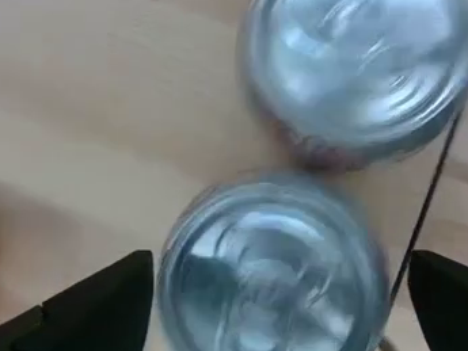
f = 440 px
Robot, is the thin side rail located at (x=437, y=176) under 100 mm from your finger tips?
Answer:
No.
